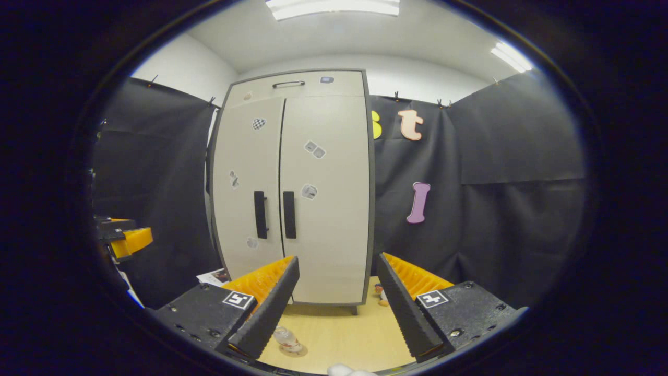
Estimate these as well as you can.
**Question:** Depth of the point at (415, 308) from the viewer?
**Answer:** Measured from the camera, the point at (415, 308) is 6.1 centimetres away.

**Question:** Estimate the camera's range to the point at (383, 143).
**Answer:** In camera coordinates, the point at (383, 143) has a depth of 101.8 centimetres.

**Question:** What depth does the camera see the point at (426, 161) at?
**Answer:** Measured from the camera, the point at (426, 161) is 99.7 centimetres away.

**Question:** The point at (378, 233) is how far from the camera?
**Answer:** From where the picture was taken, the point at (378, 233) is about 100.5 centimetres away.

